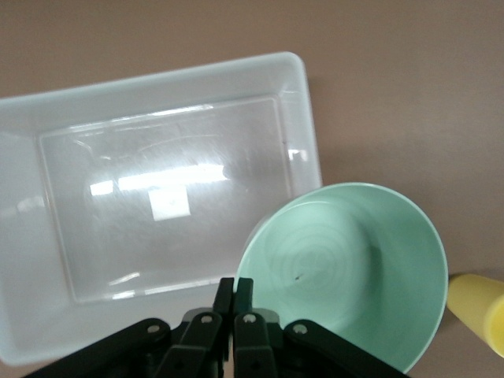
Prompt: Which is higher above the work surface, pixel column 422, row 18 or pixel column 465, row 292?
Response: Pixel column 465, row 292

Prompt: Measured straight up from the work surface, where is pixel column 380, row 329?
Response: 7.7 inches

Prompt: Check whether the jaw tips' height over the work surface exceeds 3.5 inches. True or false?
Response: True

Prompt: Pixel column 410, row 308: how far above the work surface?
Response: 8.0 inches

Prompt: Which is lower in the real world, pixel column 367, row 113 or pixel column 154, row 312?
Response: Pixel column 367, row 113

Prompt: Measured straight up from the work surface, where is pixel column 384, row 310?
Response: 7.4 inches

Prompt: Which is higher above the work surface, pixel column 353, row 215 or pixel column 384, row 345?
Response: Pixel column 384, row 345

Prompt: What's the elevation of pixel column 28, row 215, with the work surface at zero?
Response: 1.5 inches

